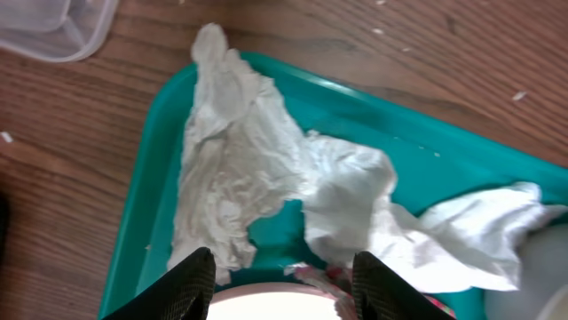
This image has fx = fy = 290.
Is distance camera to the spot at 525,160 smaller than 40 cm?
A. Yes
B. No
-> A
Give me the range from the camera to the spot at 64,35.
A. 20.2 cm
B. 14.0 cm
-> B
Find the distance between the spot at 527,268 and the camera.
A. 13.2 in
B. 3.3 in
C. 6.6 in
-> C
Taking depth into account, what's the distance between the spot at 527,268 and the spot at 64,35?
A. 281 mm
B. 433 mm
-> A
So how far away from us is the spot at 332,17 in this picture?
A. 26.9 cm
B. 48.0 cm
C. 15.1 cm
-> C
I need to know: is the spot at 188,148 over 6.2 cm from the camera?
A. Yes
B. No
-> A
